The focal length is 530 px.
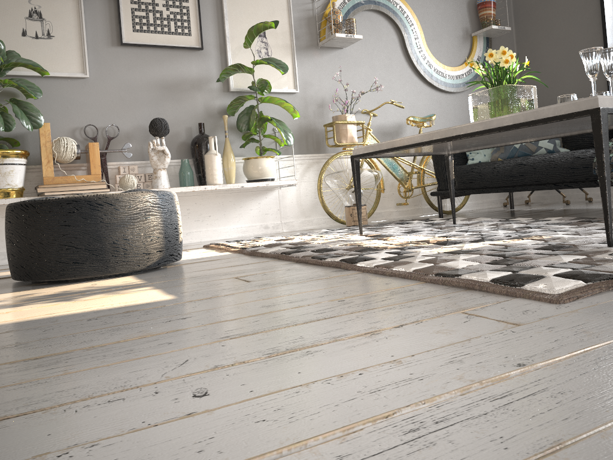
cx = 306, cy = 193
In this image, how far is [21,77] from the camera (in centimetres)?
333

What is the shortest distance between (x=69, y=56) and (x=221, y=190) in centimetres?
131

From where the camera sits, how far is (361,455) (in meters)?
0.53

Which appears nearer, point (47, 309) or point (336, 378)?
point (336, 378)

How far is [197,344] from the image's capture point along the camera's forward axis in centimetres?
100

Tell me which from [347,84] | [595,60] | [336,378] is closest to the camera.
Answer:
[336,378]

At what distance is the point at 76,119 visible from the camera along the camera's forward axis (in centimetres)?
347

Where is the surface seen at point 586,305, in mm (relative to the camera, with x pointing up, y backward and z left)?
(-222, -1058, -560)

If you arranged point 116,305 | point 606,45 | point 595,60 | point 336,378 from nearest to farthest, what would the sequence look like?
point 336,378, point 116,305, point 595,60, point 606,45

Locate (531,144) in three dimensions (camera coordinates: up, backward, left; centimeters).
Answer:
(35, -374, -159)

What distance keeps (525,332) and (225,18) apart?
357cm

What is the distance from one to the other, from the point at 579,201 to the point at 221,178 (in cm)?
339

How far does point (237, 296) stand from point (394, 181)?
3356 mm

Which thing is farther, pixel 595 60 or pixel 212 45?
pixel 212 45

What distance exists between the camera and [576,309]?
1.03 meters

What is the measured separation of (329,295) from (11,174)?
95.2 inches

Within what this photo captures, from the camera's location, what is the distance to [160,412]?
2.23 feet

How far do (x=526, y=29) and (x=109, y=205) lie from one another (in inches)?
186

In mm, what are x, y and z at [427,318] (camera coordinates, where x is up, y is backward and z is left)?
(-248, -1050, -240)

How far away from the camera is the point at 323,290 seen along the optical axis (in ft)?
4.79

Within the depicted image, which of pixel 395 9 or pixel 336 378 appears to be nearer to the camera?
pixel 336 378

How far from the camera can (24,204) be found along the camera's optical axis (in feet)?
6.83

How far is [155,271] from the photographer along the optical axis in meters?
2.24
